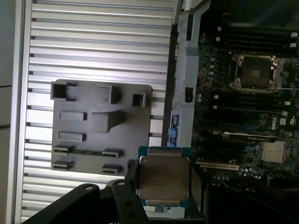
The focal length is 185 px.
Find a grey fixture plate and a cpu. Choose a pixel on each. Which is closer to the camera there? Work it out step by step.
Grey fixture plate: pixel (100, 128), depth ≈ 27.2 cm
Cpu: pixel (164, 176), depth ≈ 15.7 cm
Depths: 15.7 < 27.2
Closer: cpu
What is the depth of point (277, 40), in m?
0.371
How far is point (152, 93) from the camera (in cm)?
41.0
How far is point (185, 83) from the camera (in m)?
0.236
